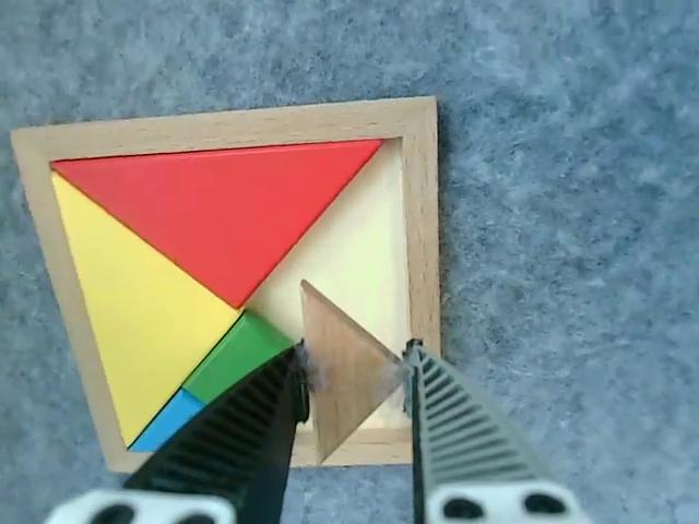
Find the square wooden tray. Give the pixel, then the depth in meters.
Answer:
(421, 219), 0.142 meters

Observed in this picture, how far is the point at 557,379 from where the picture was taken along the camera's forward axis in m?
0.169

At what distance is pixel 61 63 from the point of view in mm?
142

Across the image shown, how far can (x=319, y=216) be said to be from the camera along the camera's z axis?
5.69 inches

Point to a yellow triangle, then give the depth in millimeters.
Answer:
[131, 316], 162 millimeters

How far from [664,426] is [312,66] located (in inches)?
6.59

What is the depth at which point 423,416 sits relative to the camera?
0.096 meters

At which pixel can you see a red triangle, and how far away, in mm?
[218,207], 145 mm

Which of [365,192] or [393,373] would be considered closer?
[393,373]

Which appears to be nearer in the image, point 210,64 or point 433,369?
point 433,369

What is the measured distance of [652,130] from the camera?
135mm

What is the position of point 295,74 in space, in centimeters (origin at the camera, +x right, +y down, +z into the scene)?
(-1.5, -5.2, 13.8)

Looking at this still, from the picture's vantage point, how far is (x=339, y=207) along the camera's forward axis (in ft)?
0.492

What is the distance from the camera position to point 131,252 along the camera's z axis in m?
0.153

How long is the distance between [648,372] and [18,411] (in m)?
0.234

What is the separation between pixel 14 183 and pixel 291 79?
0.315 feet

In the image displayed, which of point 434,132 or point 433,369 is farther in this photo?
point 434,132

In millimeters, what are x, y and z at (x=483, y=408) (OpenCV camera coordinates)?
(25, 28, 94)

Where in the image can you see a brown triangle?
(340, 409)

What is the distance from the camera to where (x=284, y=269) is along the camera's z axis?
15.9cm

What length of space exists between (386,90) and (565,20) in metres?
0.049
